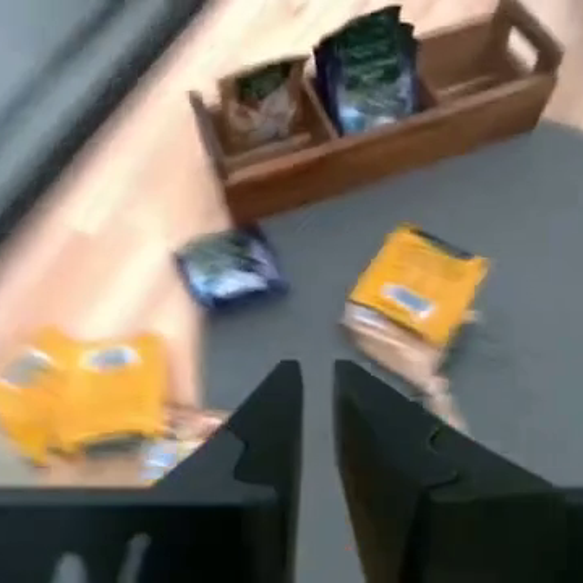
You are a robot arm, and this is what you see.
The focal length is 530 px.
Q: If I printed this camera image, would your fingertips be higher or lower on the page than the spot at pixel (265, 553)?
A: higher
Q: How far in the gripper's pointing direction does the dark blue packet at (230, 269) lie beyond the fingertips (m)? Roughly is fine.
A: 0.23
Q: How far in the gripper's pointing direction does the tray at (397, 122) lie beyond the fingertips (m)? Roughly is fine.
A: 0.27
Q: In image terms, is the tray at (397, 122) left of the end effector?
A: no
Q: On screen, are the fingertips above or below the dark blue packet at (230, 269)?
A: below
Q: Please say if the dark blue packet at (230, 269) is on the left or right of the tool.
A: left
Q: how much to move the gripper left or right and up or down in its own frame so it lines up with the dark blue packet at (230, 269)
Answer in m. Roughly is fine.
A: 0.04 to the left / 0.05 down
